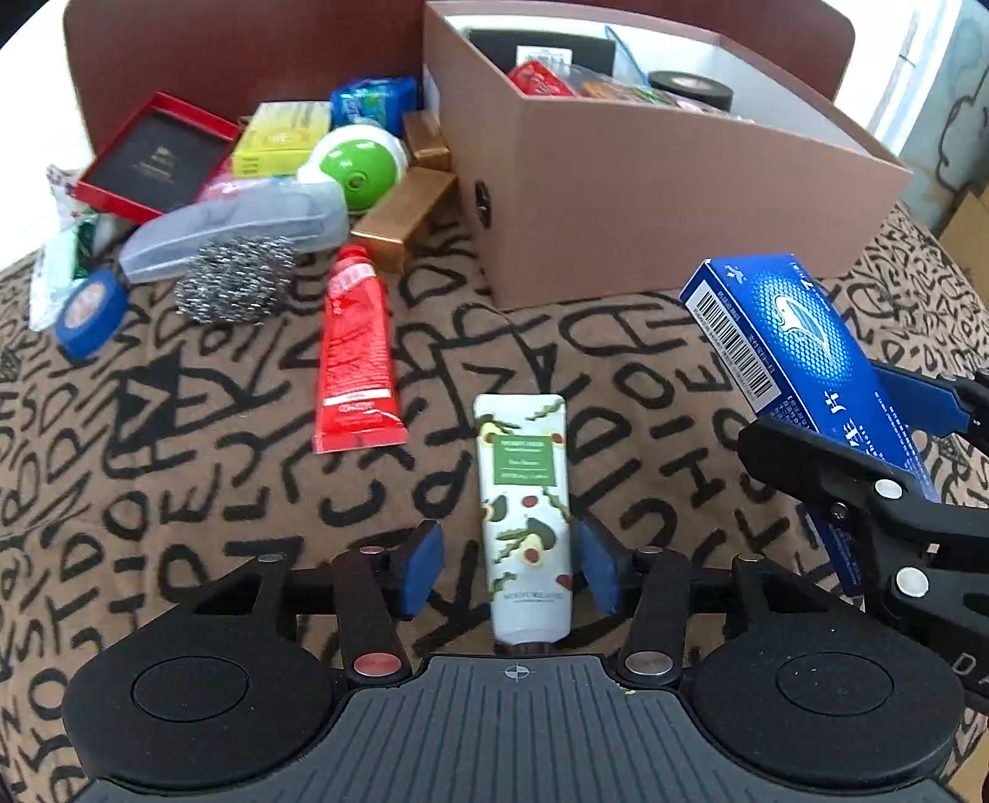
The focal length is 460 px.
**Question:** To slide the brown box located at column 649, row 204 away from the centre of the photo, which side of it should you push on, left or right?
**Answer:** left

**Question:** Plotting raw top-origin pixel (x, y) centers on a standard y-up chart, which point sits nearer the chart's top, the red tube located at column 356, row 353 or the avocado-print tube located at column 524, row 513?
**Answer:** the avocado-print tube

